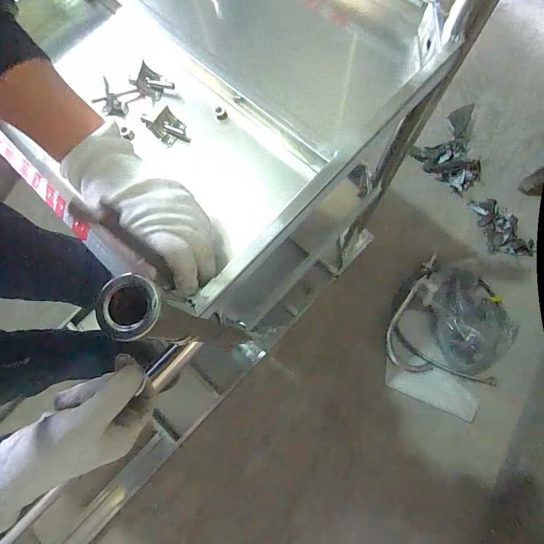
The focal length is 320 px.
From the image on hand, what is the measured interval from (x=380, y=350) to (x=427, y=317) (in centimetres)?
15.6

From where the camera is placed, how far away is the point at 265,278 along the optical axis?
582 mm

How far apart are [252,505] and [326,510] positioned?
0.192 m

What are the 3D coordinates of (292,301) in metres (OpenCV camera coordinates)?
(0.060, 0.083, 0.918)

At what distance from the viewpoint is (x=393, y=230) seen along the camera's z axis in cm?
96.1

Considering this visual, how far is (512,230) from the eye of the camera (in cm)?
92.9

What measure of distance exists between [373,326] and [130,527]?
2.763 feet

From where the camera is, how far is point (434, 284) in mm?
897

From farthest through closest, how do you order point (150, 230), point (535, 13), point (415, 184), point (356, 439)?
point (535, 13) → point (415, 184) → point (356, 439) → point (150, 230)

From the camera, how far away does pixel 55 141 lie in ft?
0.848

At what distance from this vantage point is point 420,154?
1009 mm

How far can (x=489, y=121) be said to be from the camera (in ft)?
3.420

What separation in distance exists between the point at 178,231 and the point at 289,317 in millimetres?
686

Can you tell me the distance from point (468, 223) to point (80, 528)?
1371 mm

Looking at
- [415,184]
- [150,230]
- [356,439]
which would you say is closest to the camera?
[150,230]

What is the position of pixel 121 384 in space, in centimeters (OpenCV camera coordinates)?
(-11.9, 8.9, 25.4)

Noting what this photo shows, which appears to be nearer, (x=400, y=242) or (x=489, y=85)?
(x=400, y=242)

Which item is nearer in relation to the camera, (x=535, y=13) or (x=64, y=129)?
(x=64, y=129)

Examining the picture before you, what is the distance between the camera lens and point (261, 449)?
0.902 m

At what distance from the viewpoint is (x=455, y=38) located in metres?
0.315

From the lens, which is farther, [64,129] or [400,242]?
[400,242]

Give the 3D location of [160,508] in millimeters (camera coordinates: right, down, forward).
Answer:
(-293, 620, 848)

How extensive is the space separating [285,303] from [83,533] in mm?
801
